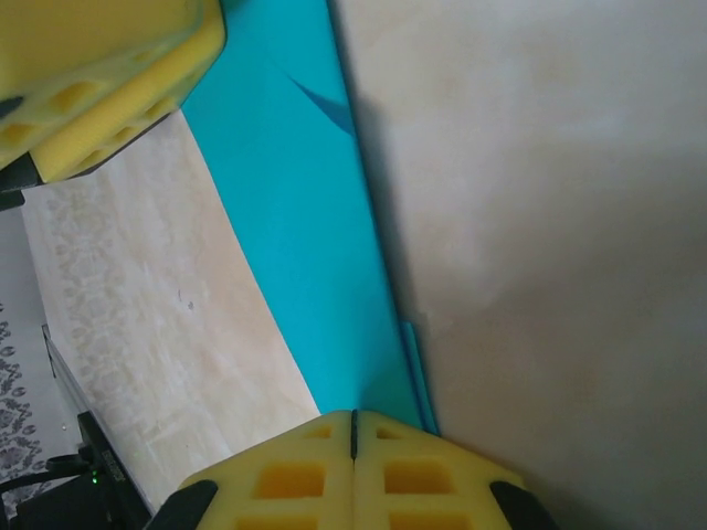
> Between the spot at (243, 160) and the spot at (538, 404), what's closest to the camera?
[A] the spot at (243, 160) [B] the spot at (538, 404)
[B] the spot at (538, 404)
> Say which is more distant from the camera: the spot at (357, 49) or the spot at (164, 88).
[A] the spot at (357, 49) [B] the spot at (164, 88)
[B] the spot at (164, 88)
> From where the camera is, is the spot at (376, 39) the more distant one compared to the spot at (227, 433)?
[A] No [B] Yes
[A] No
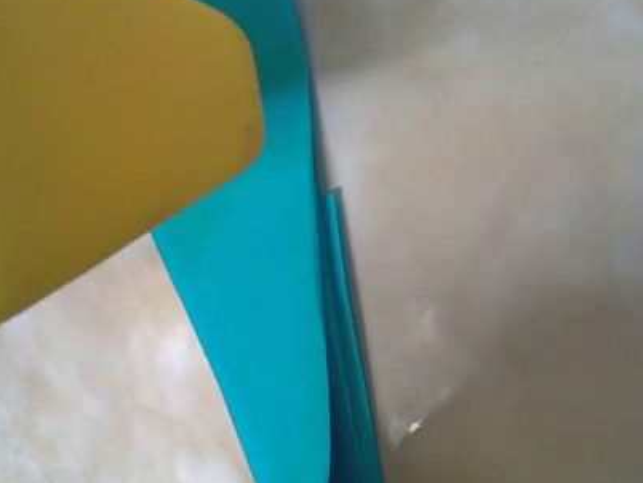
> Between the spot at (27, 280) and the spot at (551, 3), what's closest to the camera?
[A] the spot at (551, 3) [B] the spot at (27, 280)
[B] the spot at (27, 280)
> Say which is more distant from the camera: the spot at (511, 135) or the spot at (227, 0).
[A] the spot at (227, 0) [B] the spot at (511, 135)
[A] the spot at (227, 0)
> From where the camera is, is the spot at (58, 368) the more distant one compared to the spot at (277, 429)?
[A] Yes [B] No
[A] Yes
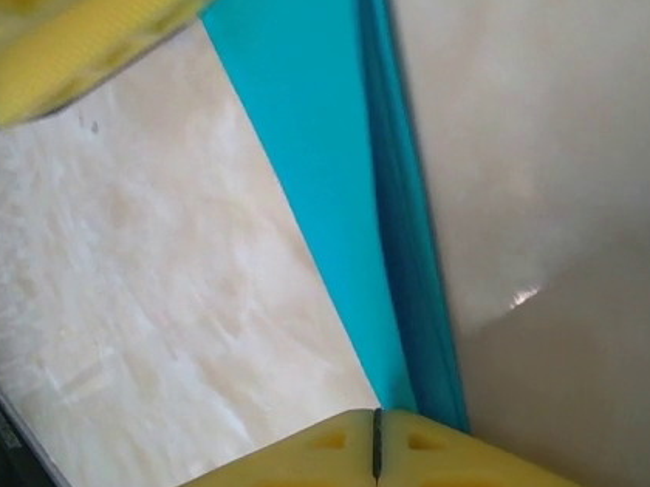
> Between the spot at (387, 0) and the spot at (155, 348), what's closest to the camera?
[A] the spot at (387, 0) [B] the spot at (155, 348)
[A] the spot at (387, 0)
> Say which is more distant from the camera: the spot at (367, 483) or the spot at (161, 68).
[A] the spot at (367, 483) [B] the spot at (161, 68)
[B] the spot at (161, 68)
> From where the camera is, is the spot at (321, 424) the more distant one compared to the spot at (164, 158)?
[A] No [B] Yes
[A] No
